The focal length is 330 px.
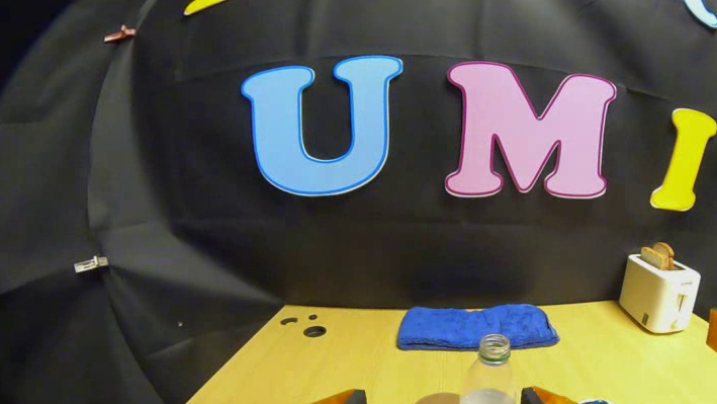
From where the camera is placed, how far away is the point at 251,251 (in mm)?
766

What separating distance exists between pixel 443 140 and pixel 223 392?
0.702 meters

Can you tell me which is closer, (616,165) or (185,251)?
(616,165)

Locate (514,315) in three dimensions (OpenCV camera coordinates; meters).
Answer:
(0.354, 0.298, 0.642)

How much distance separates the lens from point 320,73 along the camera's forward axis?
2.064 ft

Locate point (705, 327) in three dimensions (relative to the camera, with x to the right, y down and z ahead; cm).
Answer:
(83.0, 32.6, 38.2)

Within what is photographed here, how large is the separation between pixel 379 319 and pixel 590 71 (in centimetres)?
81.8

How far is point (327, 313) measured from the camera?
31.44 inches

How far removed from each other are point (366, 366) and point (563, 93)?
2.429 ft

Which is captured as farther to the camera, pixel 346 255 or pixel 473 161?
pixel 346 255

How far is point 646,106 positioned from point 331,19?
2.388 ft

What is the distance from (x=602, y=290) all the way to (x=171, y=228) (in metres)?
1.151

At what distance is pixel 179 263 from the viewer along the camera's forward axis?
2.499 feet

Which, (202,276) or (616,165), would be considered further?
(202,276)

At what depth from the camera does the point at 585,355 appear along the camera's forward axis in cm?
45.0

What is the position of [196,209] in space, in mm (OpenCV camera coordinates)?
(-420, 5, 761)

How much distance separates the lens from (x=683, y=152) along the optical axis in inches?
18.69

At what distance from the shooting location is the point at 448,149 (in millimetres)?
619

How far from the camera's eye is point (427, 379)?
49.0cm

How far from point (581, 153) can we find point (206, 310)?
3.340 ft

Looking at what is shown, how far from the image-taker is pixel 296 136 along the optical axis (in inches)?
26.19
